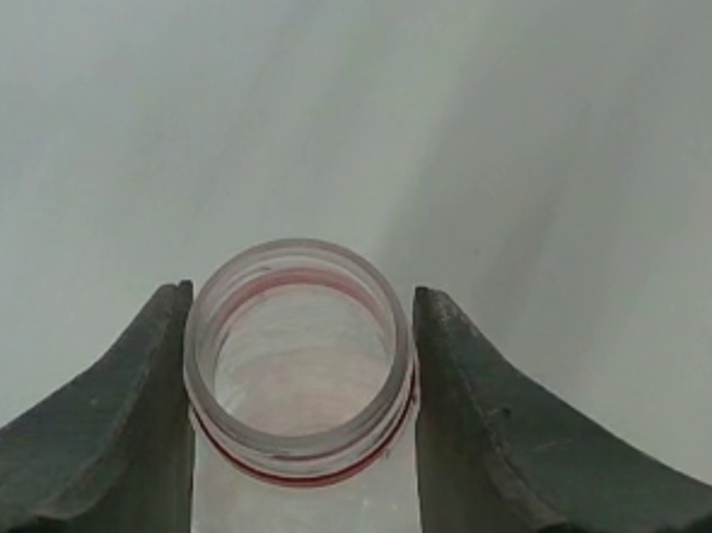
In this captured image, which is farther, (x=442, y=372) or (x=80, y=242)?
(x=80, y=242)

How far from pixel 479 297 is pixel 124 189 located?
21.8cm

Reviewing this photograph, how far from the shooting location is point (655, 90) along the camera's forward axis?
1.533 feet

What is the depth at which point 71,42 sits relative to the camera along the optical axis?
0.60 m

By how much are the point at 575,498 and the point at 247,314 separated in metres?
0.08

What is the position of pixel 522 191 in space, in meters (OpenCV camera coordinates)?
(0.081, -0.037, 0.467)

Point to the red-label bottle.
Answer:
[302,367]

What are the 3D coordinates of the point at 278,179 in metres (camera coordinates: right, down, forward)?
(-0.042, -0.047, 0.510)

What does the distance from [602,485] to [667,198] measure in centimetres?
39.1

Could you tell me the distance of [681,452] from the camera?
40.1cm

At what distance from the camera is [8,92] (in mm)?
595

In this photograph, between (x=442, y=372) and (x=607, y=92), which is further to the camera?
(x=607, y=92)

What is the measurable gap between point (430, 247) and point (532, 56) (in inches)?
4.66

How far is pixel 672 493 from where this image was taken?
0.245ft

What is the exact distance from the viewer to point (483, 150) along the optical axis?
0.48 metres

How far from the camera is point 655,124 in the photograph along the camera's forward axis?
0.46 metres

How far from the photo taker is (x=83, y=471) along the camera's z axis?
0.08 m
